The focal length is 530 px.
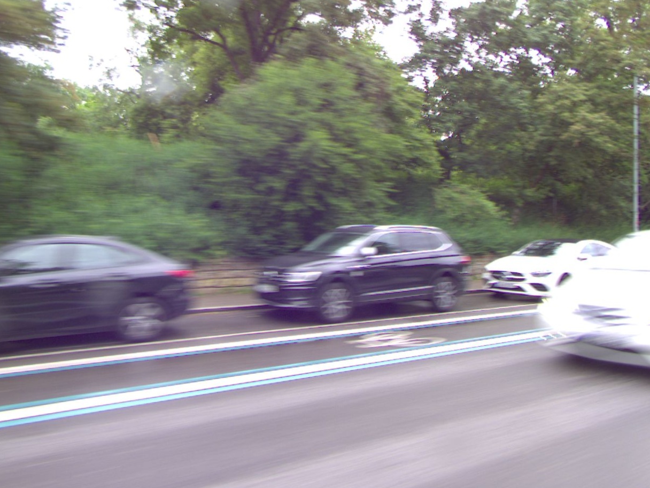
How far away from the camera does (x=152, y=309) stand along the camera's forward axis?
7.25 meters

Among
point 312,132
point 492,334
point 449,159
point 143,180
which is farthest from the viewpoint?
point 449,159

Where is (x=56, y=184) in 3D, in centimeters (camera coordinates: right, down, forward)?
(-560, -117, 1034)

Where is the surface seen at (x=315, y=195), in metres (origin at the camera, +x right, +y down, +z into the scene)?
(-0.27, -1.17, 13.18)

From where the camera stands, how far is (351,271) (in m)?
9.41

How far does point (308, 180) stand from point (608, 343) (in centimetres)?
676

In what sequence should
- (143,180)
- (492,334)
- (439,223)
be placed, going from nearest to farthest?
(492,334) → (143,180) → (439,223)

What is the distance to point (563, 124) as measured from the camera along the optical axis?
18.7 metres

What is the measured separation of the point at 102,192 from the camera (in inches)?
489

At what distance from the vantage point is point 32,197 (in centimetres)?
1058

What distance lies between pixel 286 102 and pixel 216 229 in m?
3.27

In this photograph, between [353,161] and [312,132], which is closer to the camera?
[312,132]

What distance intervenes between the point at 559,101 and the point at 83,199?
15.4 meters

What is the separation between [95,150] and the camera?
1382 centimetres

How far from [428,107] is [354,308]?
1168 centimetres

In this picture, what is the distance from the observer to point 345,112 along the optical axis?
13.0 meters

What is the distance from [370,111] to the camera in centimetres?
1520

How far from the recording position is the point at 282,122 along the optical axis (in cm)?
1184

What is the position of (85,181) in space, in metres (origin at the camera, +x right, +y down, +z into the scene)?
(-6.00, -1.51, 12.54)

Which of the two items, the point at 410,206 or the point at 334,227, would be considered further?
the point at 410,206

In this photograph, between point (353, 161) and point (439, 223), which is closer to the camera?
point (353, 161)

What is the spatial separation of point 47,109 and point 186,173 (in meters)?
6.30

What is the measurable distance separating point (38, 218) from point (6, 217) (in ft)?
1.98
